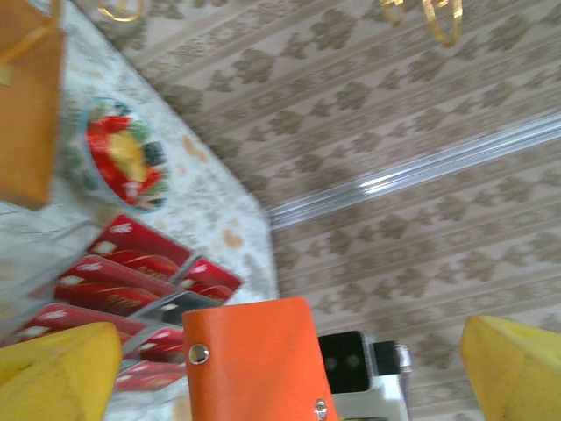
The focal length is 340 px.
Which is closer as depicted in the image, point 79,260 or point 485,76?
point 79,260

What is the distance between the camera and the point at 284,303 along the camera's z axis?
15.3cm

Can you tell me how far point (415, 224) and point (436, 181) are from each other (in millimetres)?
122

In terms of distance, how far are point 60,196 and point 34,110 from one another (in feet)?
0.256

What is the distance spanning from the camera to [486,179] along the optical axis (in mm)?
775

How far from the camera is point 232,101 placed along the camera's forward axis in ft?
1.988

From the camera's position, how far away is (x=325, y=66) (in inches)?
22.58

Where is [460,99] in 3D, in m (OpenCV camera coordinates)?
(0.356, -0.224, 0.680)

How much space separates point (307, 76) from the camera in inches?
23.10

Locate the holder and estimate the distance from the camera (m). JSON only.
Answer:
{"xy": [254, 360], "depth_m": 0.124}

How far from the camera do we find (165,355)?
321 mm

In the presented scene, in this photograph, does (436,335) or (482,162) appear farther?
(482,162)

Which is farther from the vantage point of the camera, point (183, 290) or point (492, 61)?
point (492, 61)

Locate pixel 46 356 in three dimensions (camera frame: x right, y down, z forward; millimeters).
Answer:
(-50, 31, 72)

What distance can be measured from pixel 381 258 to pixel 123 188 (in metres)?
0.602

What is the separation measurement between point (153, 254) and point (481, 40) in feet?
2.047

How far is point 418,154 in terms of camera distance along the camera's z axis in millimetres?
810

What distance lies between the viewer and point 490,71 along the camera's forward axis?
0.631m
